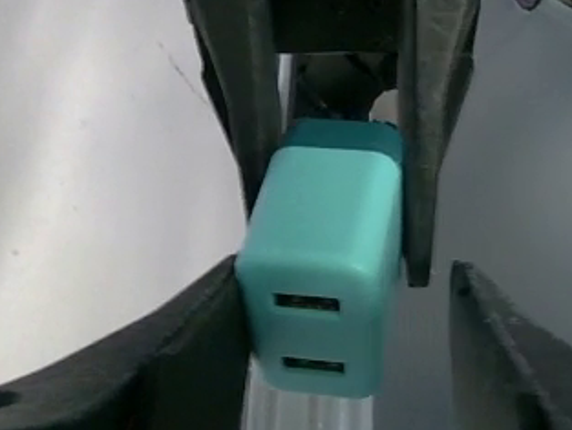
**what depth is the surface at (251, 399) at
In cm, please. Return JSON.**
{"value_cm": 45.3}

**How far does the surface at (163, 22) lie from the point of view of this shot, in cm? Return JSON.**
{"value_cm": 54.9}

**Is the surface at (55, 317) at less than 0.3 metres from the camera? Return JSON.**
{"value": false}

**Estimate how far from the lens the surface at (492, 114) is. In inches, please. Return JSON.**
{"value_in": 27.2}

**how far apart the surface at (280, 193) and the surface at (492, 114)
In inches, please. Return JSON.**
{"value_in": 23.4}

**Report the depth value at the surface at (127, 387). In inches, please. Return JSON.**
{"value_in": 3.4}

